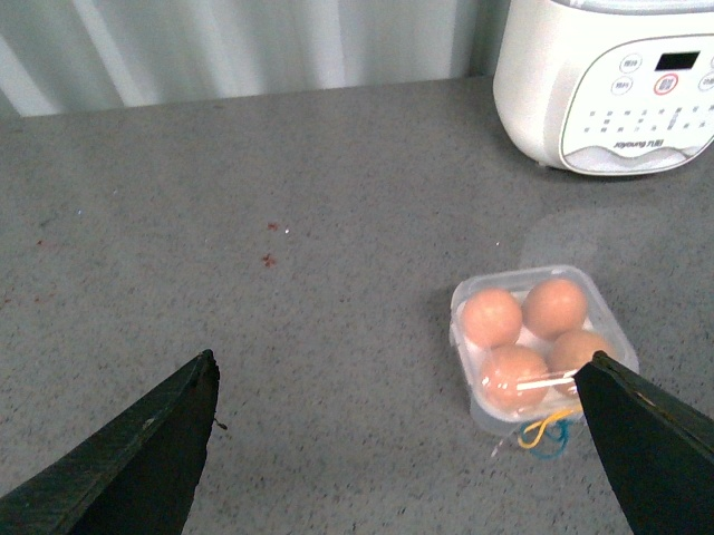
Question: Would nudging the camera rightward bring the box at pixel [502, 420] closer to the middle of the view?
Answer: yes

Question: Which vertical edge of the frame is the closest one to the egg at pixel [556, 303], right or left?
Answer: right

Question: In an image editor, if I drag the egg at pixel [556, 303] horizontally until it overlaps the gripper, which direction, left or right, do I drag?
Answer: left

